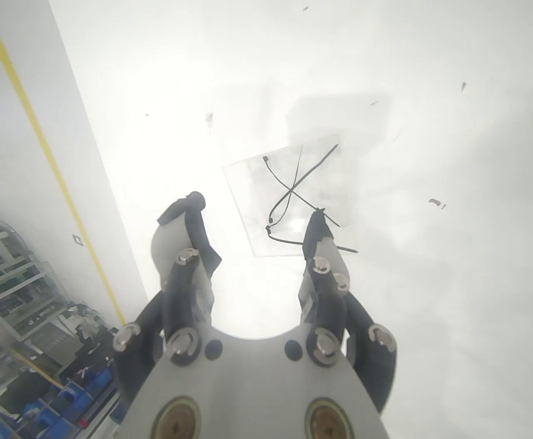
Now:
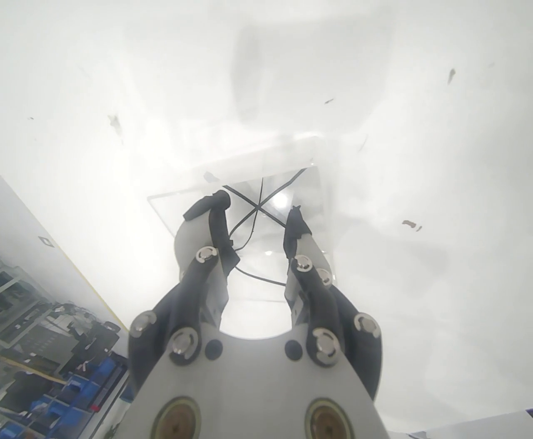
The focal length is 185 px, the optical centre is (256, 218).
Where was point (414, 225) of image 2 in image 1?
[439, 203]
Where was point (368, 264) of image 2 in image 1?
[398, 241]
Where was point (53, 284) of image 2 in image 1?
[73, 282]
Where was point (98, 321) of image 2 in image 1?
[105, 326]
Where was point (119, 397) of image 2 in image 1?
[109, 415]
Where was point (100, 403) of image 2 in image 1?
[90, 419]
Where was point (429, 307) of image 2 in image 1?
[455, 289]
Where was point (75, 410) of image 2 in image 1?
[64, 422]
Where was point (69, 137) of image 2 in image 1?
[169, 129]
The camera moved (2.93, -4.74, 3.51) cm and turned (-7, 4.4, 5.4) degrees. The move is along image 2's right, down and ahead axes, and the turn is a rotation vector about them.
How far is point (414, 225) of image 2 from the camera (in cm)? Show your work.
Match in image 1: (439, 203)
Lens distortion: small
With the camera's turn undone = (439, 203) rotated by (7, -4.4, -5.4) degrees = (413, 166)
Parallax in y = 166 - 225 = -59 px
Pixels from centre = 166 - 218 = -52 px
Depth = (focal length · move down - pixels from centre · move ahead) / parallax = (185 · (-4.74) - (-52) · 3.51) / (-59) = (-876.9 - (-182.52)) / (-59) = -694.38 / (-59) = 11.8 cm
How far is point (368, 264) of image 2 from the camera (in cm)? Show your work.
Match in image 1: (398, 241)
Lens distortion: small
With the camera's turn undone = (398, 241) rotated by (7, -4.4, -5.4) degrees = (377, 206)
Parallax in y = 206 - 264 = -58 px
Pixels from centre = 206 - 218 = -12 px
Depth = (focal length · move down - pixels from centre · move ahead) / parallax = (185 · (-4.74) - (-12) · 3.51) / (-58) = (-876.9 - (-42.12)) / (-58) = -834.78 / (-58) = 14.4 cm
